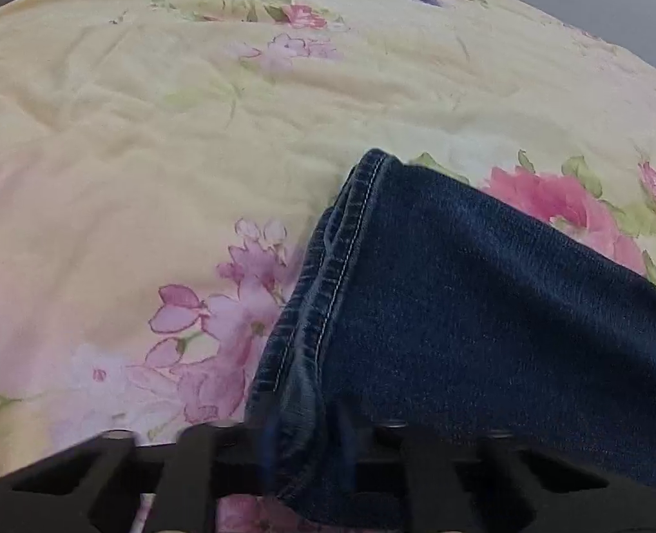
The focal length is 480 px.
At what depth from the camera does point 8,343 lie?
15.0 cm

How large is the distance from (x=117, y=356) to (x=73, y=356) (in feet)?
0.057

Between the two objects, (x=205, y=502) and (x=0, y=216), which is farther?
(x=0, y=216)

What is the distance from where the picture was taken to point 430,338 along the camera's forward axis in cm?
18.2

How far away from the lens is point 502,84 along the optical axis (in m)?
0.424

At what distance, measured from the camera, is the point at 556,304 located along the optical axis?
7.61 inches

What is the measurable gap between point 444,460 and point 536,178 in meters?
0.280

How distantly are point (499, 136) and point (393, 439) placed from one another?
0.298 metres

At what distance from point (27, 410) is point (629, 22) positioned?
7.536 feet

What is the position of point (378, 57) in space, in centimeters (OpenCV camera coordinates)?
(4.3, -17.7, 38.2)

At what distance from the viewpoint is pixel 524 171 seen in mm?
317

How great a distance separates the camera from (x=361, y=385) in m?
0.164

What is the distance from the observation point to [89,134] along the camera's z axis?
240 millimetres

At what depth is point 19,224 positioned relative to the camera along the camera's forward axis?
183 mm

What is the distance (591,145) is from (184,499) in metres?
0.428

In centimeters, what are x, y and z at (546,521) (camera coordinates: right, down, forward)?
(3.4, 3.9, 6.1)

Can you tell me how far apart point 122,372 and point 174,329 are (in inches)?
1.10

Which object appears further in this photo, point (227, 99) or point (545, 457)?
point (227, 99)

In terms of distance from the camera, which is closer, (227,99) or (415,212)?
(415,212)

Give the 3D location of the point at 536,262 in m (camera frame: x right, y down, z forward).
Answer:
(0.100, -0.003, 0.218)

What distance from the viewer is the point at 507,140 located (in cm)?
33.9

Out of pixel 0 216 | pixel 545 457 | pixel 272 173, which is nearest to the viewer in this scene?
pixel 545 457

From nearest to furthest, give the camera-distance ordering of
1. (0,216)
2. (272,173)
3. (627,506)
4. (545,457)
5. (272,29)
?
(627,506) < (545,457) < (0,216) < (272,173) < (272,29)
